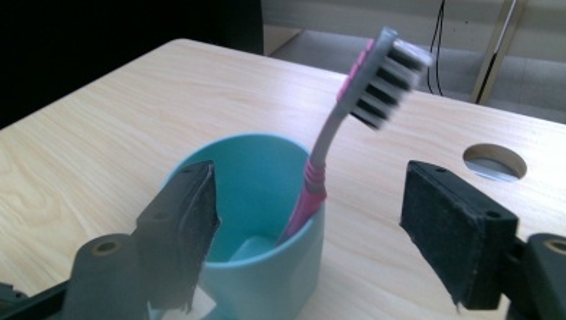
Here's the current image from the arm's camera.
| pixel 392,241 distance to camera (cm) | 23.8 |
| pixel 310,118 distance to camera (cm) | 36.4 |
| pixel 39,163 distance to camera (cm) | 36.1 |
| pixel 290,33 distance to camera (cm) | 212.4 |
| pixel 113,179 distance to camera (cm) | 32.6 |
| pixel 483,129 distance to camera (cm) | 31.8 |
